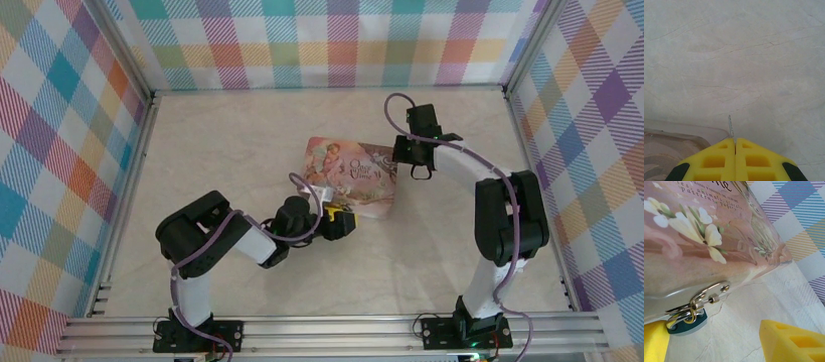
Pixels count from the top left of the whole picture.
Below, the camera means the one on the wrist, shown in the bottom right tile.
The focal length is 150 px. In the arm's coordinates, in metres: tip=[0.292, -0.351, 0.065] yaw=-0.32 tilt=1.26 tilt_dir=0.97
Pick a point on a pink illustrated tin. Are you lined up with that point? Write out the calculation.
Pink illustrated tin: pixel (670, 237)
Going straight down, the gripper lands at: (677, 343)
Error right in the image ≈ -0.052 m
Error up in the image ≈ 0.006 m
Image right, in the arm's axes = (cos(yaw), sin(yaw)) = (cos(-0.32), sin(-0.32)) = (0.949, -0.315)
Image up, in the arm's axes = (-sin(yaw), cos(yaw)) = (0.315, 0.949)
Move = error right · image right + error up · image up = -0.052 · (0.949, -0.315) + 0.006 · (0.315, 0.949) = (-0.047, 0.022) m
Goal = tip + move = (0.292, -0.351) + (-0.047, 0.022) = (0.245, -0.329) m
Distance to move = √((-0.047)² + 0.022²) = 0.052 m
Lined up (within 0.02 m)? 0.052 ≥ 0.02, so no
